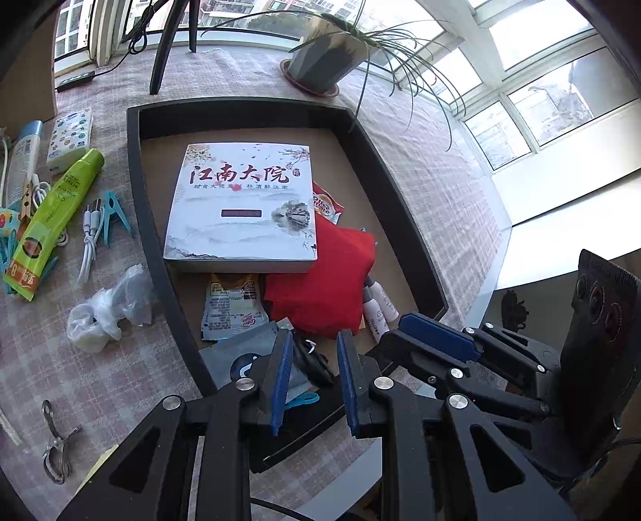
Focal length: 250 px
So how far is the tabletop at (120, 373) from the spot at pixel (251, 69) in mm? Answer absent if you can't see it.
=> I get 459mm.
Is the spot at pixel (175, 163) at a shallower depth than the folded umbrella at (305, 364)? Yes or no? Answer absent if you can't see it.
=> absent
